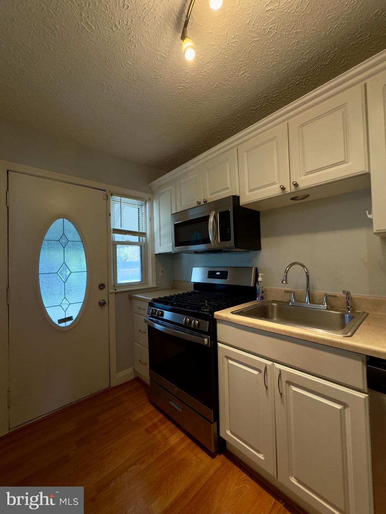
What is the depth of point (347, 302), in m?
1.262
